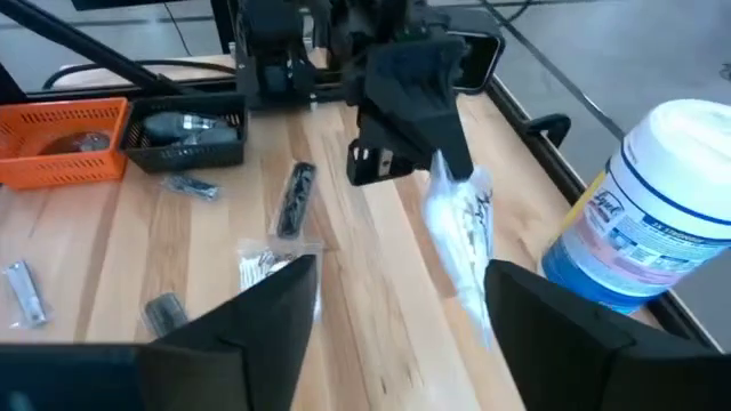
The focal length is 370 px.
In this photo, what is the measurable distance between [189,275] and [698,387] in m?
0.43

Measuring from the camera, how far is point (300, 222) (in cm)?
45.8

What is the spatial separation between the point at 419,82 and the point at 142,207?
40.1cm

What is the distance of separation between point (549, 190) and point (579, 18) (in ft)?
10.82

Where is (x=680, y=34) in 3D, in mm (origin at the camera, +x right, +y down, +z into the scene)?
(2453, -1344, 2870)

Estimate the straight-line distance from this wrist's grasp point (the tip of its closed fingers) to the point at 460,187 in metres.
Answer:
0.09

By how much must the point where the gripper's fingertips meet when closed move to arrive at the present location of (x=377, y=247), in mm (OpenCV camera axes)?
(3, 29, 333)

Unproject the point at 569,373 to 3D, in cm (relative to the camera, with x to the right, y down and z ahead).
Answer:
(3.7, 3.0, 6.7)

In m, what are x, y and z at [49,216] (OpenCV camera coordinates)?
(-0.381, 0.011, 0.442)

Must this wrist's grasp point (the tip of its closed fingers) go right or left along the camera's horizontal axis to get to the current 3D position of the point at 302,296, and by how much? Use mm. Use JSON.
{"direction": "left", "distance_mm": 26}

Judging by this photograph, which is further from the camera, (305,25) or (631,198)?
(305,25)

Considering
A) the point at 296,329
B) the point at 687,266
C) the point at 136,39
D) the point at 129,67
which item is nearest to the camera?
the point at 296,329

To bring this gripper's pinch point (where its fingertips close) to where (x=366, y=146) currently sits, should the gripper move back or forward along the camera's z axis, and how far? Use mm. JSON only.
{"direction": "forward", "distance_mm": 134}

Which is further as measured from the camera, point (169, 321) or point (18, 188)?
point (18, 188)

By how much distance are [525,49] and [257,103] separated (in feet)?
9.00

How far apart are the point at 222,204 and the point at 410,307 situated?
0.871 ft

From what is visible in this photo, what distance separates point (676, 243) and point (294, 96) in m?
0.51

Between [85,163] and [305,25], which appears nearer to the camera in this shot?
[85,163]

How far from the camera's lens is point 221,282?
0.40 m

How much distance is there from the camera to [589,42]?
2.77m

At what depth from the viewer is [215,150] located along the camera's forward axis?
0.48 metres

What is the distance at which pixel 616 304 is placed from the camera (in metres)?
0.35

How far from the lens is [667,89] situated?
2.39 meters

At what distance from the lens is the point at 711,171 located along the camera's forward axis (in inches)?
9.77

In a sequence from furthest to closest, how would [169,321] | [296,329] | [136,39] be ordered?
[136,39] → [169,321] → [296,329]

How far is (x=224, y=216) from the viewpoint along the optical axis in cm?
45.8

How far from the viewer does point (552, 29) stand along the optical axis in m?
2.91
